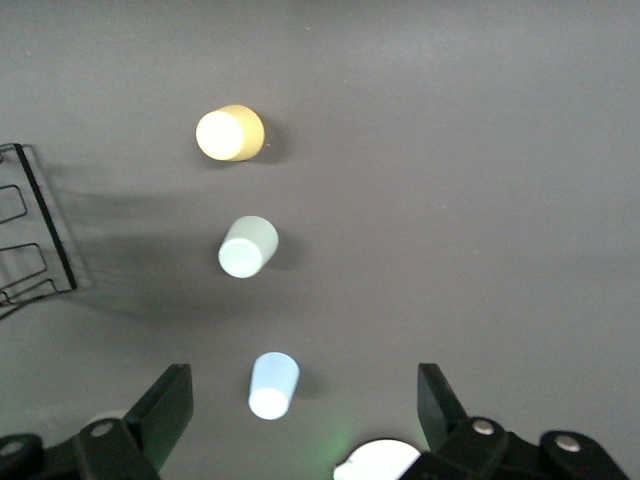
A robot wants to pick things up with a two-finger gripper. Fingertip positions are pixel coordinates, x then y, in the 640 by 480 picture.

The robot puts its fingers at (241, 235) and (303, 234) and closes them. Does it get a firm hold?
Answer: No

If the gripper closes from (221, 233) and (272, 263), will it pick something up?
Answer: Yes

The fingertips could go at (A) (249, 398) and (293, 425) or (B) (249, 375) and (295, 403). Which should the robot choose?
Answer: B

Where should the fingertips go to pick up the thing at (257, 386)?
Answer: [[245, 385], [298, 395]]

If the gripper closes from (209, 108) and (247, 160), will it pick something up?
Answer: Yes

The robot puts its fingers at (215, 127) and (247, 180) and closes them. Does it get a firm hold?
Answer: No

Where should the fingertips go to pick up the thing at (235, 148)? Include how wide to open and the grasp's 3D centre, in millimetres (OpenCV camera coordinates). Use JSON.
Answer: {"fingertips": [[223, 102], [238, 166]], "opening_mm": 80, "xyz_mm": [-116, -135, 489]}

